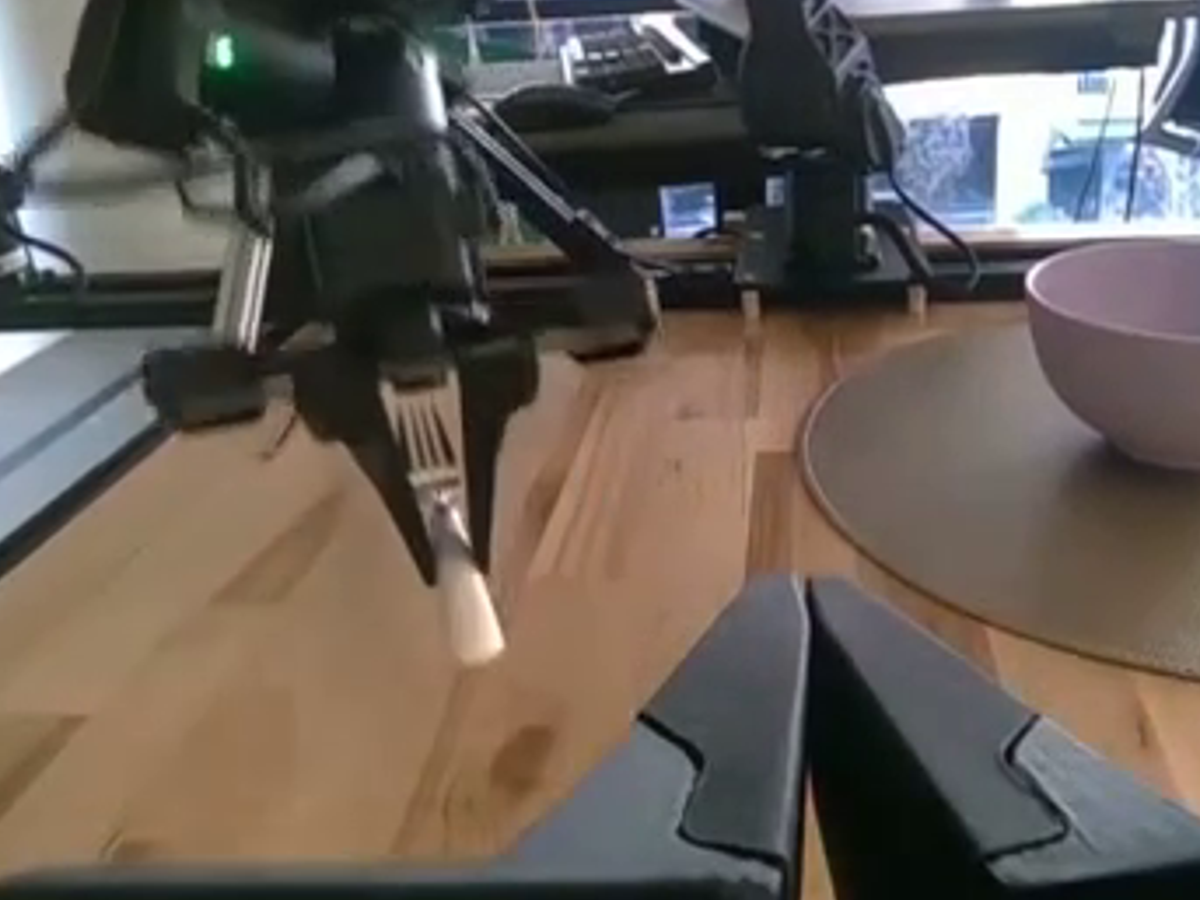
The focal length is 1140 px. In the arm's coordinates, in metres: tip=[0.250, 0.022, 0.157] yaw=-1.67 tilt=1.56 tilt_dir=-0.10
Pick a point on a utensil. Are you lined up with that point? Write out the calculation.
Utensil: at (467, 593)
Spot straight below the gripper: below the picture
Gap right in the picture: about -0.102 m
Gap up in the picture: about 0.244 m
Picture right, in the arm's axes = (cos(yaw), sin(yaw)) = (cos(-1.67), sin(-1.67)) = (-0.099, -0.995)
Picture up, in the arm's axes = (-sin(yaw), cos(yaw)) = (0.995, -0.099)
Move = gap right * picture right + gap up * picture up = -0.102 * (-0.099, -0.995) + 0.244 * (0.995, -0.099) = (0.253, 0.077) m
Goal = tip + move = (0.250, 0.022) + (0.253, 0.077) = (0.503, 0.099) m
Distance to move = sqrt(0.253^2 + 0.077^2) = 0.264 m
Lined up (within 0.02 m)? 0.264 >= 0.02, so no
